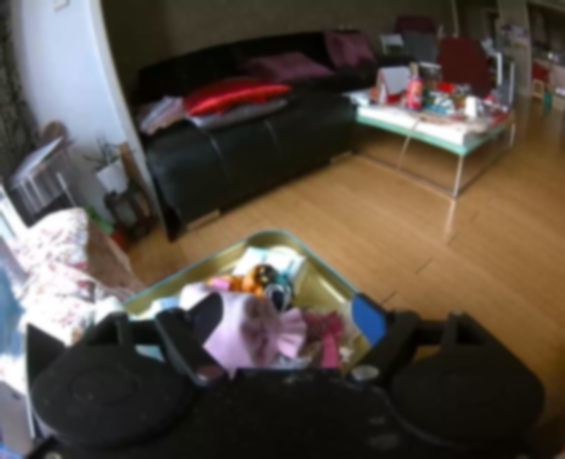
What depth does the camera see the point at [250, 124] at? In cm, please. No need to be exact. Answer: 97
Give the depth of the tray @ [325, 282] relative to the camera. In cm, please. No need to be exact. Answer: 28
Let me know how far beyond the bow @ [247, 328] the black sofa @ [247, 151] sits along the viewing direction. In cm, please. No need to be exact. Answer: 82
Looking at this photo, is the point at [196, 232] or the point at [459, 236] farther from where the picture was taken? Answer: point at [196, 232]
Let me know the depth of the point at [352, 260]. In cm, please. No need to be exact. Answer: 79
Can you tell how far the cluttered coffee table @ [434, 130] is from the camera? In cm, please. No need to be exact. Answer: 86
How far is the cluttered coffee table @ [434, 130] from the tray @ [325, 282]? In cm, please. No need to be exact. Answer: 91
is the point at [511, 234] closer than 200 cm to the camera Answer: yes
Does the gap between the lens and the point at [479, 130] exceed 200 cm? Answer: no
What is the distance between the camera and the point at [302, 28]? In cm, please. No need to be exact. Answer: 211
